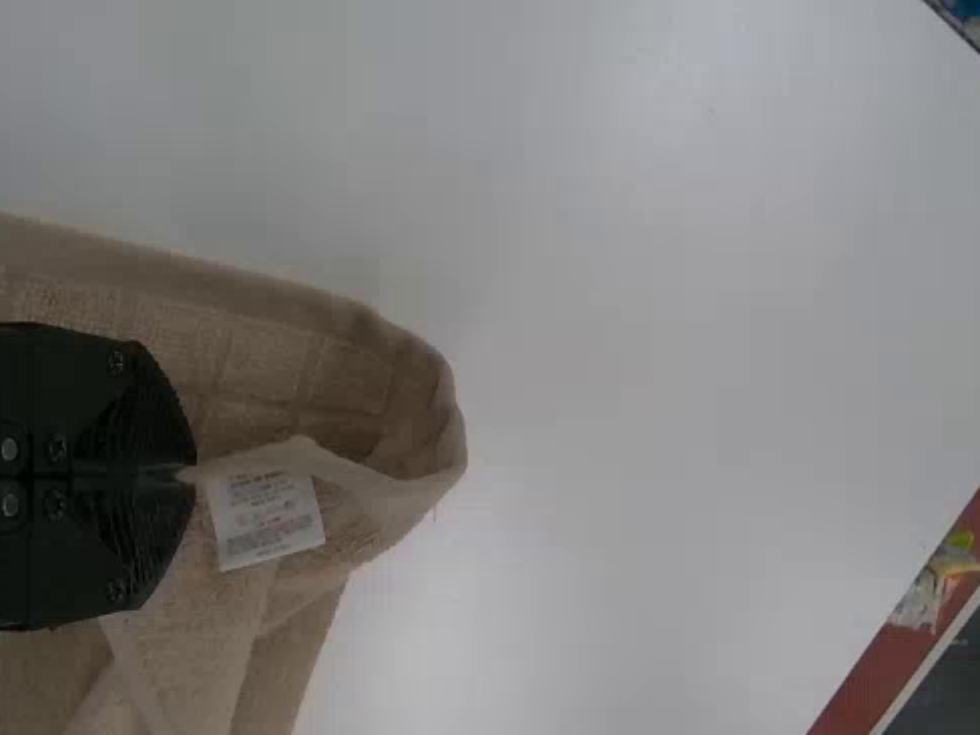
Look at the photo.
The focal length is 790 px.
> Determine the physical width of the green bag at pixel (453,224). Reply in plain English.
I can't find the green bag in this picture.
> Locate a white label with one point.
(266,523)
